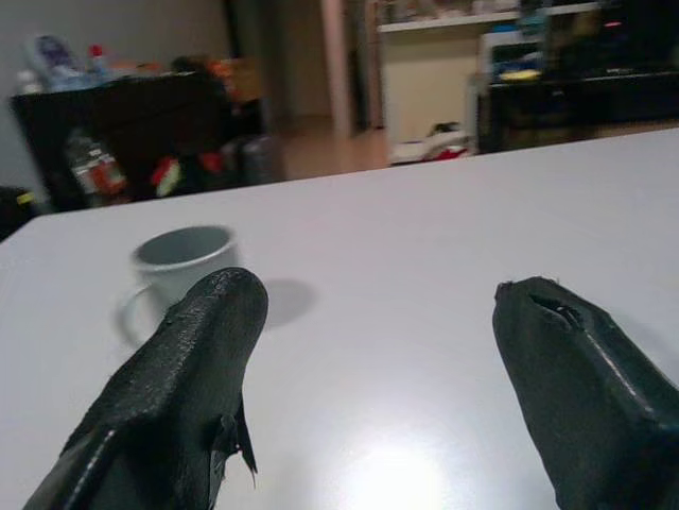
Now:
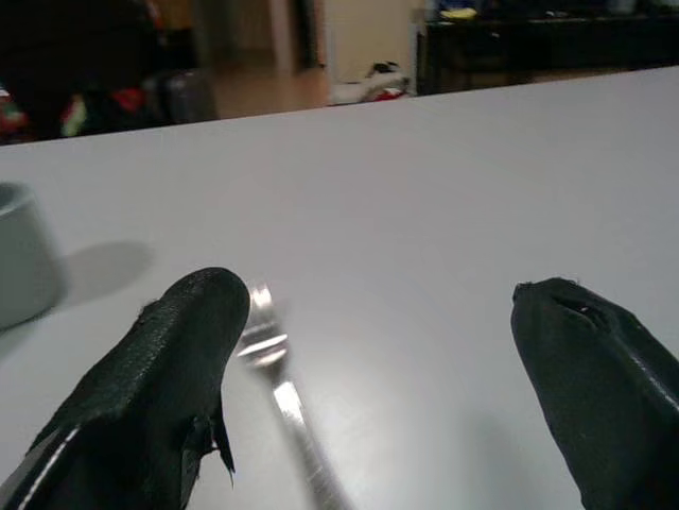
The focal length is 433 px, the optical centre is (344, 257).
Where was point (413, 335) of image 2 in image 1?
hidden
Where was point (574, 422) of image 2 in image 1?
on the gripper
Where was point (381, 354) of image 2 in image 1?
hidden
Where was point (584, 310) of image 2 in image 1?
on the gripper
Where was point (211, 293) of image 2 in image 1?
on the gripper
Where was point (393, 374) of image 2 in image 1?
hidden
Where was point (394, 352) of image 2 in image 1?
hidden
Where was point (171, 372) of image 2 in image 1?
on the gripper
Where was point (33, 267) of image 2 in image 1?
hidden
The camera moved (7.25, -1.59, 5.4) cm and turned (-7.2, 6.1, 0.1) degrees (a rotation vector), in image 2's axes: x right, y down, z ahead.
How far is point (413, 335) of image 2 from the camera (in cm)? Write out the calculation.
Match in image 1: hidden, so can't triangulate
Depth by eye ~ 24.7 cm
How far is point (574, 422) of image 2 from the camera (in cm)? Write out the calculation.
Match in image 1: it moves with the camera, so can't triangulate
Depth by eye ~ 7.8 cm
